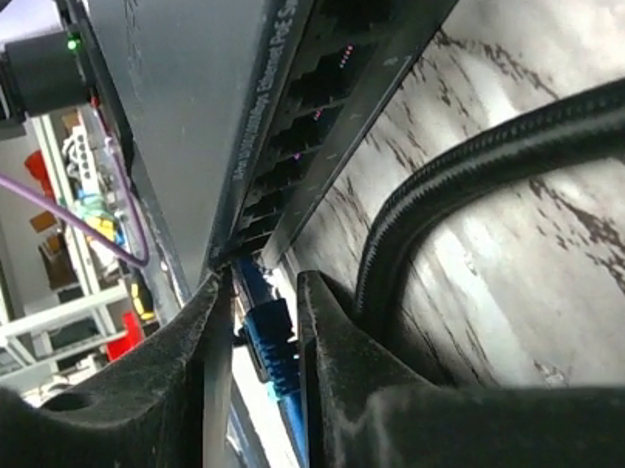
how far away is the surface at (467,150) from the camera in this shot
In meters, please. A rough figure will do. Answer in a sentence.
From the viewpoint of this photo, the surface at (467,150) is 0.07 meters away.

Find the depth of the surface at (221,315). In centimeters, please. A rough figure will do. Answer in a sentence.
From the viewpoint of this photo, the surface at (221,315) is 11 centimeters away.

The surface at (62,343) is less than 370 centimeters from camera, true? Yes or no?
Yes.

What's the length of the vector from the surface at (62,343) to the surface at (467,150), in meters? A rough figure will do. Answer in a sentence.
Measured point to point, the surface at (62,343) and the surface at (467,150) are 2.61 meters apart.

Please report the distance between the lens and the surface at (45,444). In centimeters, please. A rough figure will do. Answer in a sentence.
From the viewpoint of this photo, the surface at (45,444) is 4 centimeters away.

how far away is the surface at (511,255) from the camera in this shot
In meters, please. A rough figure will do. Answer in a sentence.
The surface at (511,255) appears at a camera distance of 0.08 meters.

